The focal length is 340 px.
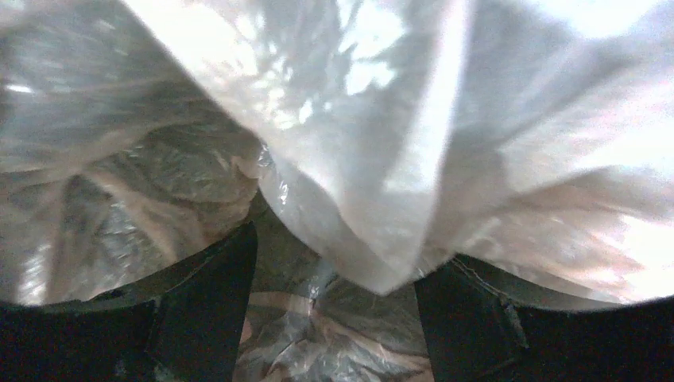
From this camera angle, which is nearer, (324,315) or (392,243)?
(392,243)

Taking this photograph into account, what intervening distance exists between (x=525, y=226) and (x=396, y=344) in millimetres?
68

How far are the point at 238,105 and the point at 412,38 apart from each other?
0.051 metres

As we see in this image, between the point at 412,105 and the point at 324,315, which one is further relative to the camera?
the point at 324,315

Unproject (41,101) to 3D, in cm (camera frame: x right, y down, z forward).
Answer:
(-7.8, -2.4, 9.1)

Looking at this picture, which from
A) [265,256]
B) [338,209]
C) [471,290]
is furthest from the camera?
[265,256]

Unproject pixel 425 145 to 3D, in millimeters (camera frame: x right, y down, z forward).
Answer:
(26, -13, 98)

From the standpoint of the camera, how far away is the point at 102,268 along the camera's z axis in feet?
0.369

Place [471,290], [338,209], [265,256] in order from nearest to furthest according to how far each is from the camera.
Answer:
[471,290]
[338,209]
[265,256]

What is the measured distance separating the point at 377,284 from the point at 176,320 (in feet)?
0.209

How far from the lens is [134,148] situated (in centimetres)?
10.8

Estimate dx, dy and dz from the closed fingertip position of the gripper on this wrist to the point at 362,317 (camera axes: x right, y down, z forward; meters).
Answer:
(0.013, 0.034, -0.009)

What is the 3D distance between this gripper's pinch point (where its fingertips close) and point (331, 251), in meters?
0.038

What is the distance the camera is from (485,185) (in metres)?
0.108

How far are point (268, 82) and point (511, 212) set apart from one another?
87 mm

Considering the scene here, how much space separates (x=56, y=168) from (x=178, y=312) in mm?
63

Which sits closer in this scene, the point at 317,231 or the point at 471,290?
the point at 471,290

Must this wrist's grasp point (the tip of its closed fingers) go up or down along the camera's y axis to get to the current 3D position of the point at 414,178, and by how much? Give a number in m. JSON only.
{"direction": "up", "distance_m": 0.021}

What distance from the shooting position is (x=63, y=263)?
108mm

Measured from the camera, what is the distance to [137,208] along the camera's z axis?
0.359 ft

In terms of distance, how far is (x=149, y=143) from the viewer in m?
0.109

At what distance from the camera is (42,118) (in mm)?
92

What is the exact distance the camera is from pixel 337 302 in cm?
13.9

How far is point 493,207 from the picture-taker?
11.1cm

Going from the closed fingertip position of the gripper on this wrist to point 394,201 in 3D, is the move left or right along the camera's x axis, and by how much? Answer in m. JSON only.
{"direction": "right", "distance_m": 0.019}

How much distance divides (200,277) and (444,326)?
70 mm

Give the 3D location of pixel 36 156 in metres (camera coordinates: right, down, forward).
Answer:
(-0.084, -0.010, 0.095)
